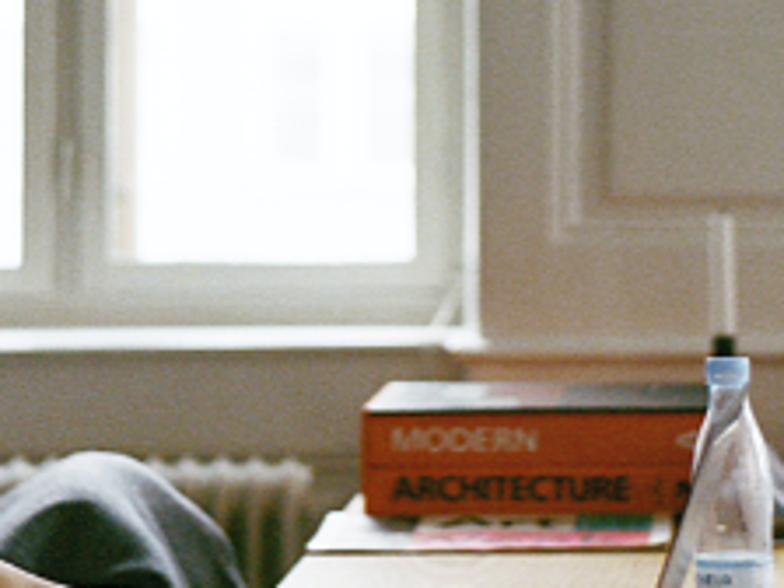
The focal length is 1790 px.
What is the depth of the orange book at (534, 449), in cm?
200.4
